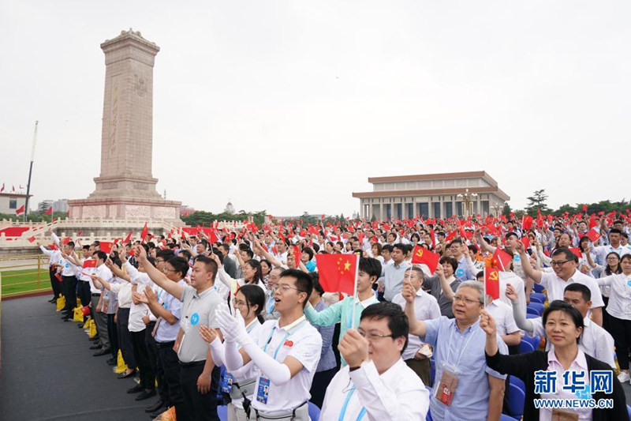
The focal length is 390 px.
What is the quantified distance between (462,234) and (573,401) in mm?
8378

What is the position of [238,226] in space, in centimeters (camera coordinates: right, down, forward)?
(-836, 172, 4288)

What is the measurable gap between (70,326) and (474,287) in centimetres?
971

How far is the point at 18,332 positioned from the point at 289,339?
29.2 feet

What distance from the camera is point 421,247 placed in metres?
4.50

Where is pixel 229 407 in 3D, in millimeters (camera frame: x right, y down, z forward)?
(-681, 1570, 3139)

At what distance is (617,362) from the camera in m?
5.59

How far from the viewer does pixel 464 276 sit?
6969 mm

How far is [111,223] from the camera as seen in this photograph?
102 feet

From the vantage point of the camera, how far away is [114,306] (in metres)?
6.82

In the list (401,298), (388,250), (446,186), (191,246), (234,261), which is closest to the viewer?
(401,298)

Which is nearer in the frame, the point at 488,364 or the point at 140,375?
the point at 488,364

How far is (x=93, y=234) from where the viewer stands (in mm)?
29484

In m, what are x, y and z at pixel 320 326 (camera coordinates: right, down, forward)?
(0.05, 1.15, 3.91)

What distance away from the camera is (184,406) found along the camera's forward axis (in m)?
3.96

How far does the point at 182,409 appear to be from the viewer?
4.01 metres

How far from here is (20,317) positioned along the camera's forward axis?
33.0ft

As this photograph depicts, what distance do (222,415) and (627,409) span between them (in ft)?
9.38

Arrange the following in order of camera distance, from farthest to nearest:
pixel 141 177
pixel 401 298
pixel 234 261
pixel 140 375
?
pixel 141 177 > pixel 234 261 > pixel 140 375 > pixel 401 298

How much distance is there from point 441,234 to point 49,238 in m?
28.0

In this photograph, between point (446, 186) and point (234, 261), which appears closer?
point (234, 261)

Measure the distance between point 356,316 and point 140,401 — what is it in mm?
3632

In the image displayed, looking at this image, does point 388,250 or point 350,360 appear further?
point 388,250
